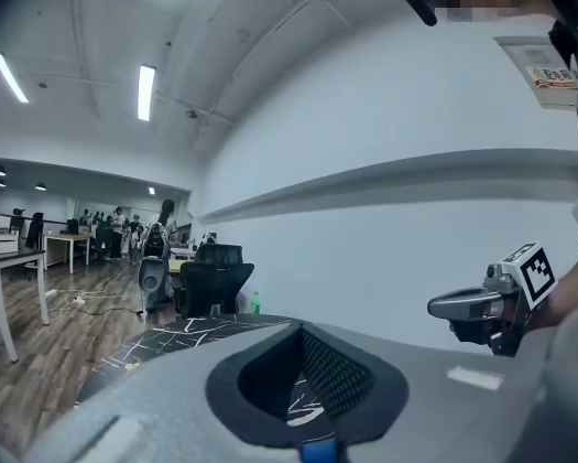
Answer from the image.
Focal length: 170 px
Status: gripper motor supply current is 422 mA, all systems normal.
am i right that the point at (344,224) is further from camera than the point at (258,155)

no

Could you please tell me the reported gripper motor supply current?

422 mA

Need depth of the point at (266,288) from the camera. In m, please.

1.49

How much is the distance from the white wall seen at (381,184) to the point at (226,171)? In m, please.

2.19

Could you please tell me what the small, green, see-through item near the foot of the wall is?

It looks like a green plastic bottle.

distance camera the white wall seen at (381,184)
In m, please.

0.85

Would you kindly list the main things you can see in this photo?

In view are office chairs, tables, people in the background, a green bottle, ceiling lights, a gripper with a square marker, and a grey item with a black-rimmed opening in the foreground.

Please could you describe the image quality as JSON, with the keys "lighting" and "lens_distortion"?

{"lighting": "indoor, lit by ceiling lights", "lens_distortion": "strong wide-angle curvature"}

